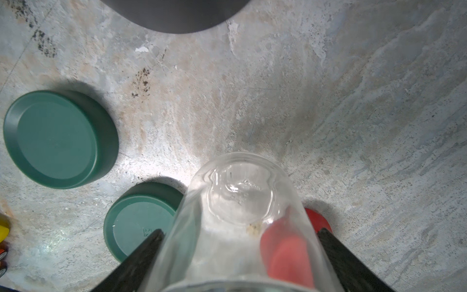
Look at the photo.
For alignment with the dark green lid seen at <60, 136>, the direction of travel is left.
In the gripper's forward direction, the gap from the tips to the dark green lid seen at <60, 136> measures 6 cm.
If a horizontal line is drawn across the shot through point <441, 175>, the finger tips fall below it.
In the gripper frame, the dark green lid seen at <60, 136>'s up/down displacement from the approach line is 3 cm up.
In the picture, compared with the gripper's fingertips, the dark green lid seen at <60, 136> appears higher.
